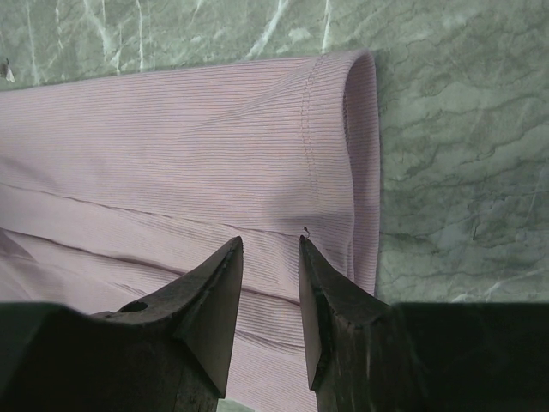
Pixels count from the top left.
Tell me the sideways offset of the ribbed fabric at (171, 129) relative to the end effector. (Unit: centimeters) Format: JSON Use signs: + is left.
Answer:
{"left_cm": 5.3}
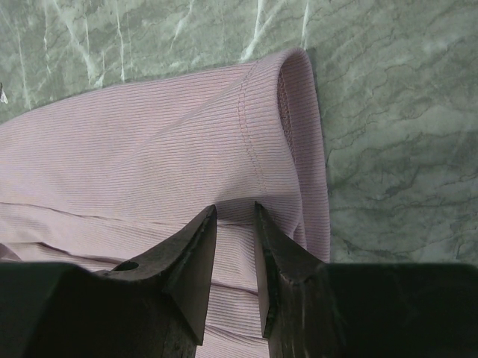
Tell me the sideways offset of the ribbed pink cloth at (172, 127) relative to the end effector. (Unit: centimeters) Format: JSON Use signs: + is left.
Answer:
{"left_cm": 3.3}
